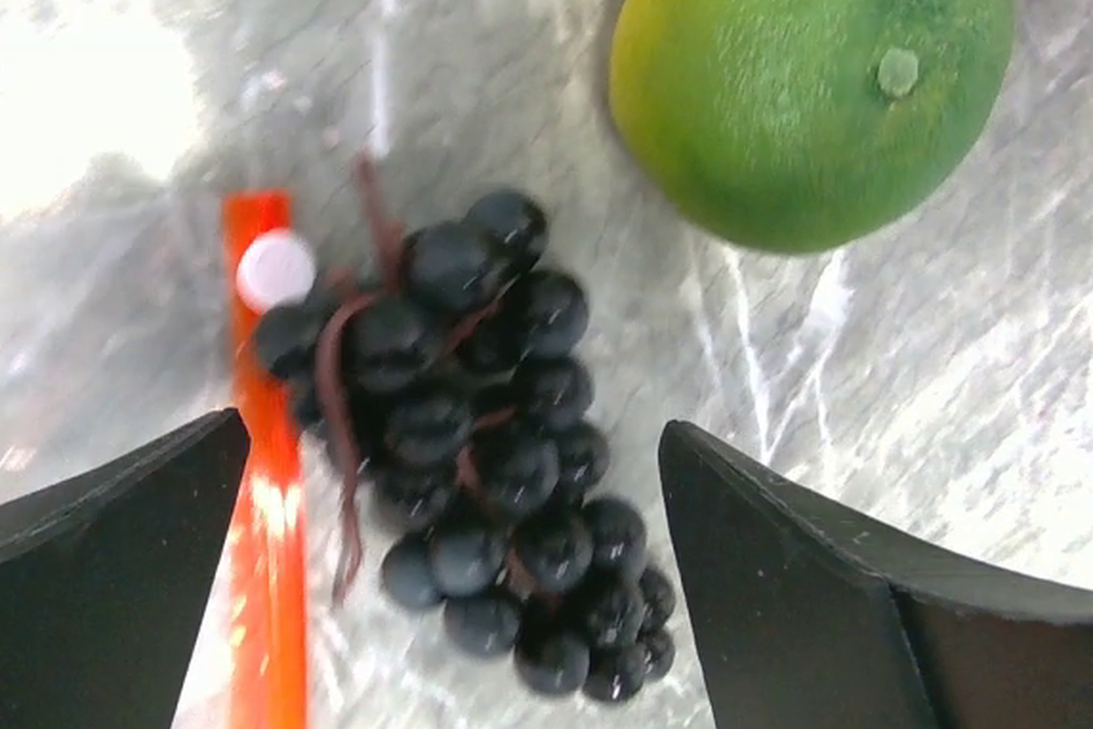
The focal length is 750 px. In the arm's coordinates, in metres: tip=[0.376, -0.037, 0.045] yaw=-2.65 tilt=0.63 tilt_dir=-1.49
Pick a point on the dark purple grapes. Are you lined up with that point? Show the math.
Dark purple grapes: pixel (502, 514)
Where the gripper would land if it went straight down: (450, 433)
Error right in the picture ~ 0.012 m
Error up in the picture ~ -0.022 m
Picture right, in the arm's axes = (cos(yaw), sin(yaw)) = (cos(-2.65), sin(-2.65)) = (-0.882, -0.472)
Picture up, in the arm's axes = (-sin(yaw), cos(yaw)) = (0.472, -0.882)
Move = error right * picture right + error up * picture up = 0.012 * (-0.882, -0.472) + (-0.022) * (0.472, -0.882) = (-0.021, 0.014) m
Goal = tip + move = (0.376, -0.037) + (-0.021, 0.014) = (0.355, -0.023) m
Distance to move = sqrt((-0.021)**2 + 0.014**2) = 0.025 m
Lined up (within 0.02 m)? 0.025 >= 0.02, so no
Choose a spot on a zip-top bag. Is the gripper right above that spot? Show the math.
Zip-top bag: pixel (262, 607)
Where the gripper would land if it went straight down: (450, 433)
Error right in the picture ~ -0.041 m
Error up in the picture ~ -0.058 m
Picture right, in the arm's axes = (cos(yaw), sin(yaw)) = (cos(-2.65), sin(-2.65)) = (-0.882, -0.472)
Picture up, in the arm's axes = (-sin(yaw), cos(yaw)) = (0.472, -0.882)
Move = error right * picture right + error up * picture up = -0.041 * (-0.882, -0.472) + (-0.058) * (0.472, -0.882) = (0.009, 0.071) m
Goal = tip + move = (0.376, -0.037) + (0.009, 0.071) = (0.385, 0.034) m
Distance to move = sqrt(0.009**2 + 0.071**2) = 0.072 m
Lined up (within 0.02 m)? 0.072 >= 0.02, so no
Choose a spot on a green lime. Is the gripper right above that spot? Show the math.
Green lime: pixel (807, 56)
Where the gripper would land if it went straight down: (450, 433)
Error right in the picture ~ 0.057 m
Error up in the picture ~ 0.070 m
Picture right, in the arm's axes = (cos(yaw), sin(yaw)) = (cos(-2.65), sin(-2.65)) = (-0.882, -0.472)
Picture up, in the arm's axes = (-sin(yaw), cos(yaw)) = (0.472, -0.882)
Move = error right * picture right + error up * picture up = 0.057 * (-0.882, -0.472) + 0.070 * (0.472, -0.882) = (-0.017, -0.089) m
Goal = tip + move = (0.376, -0.037) + (-0.017, -0.089) = (0.359, -0.126) m
Distance to move = sqrt((-0.017)**2 + (-0.089)**2) = 0.091 m
Lined up (within 0.02 m)? 0.091 >= 0.02, so no
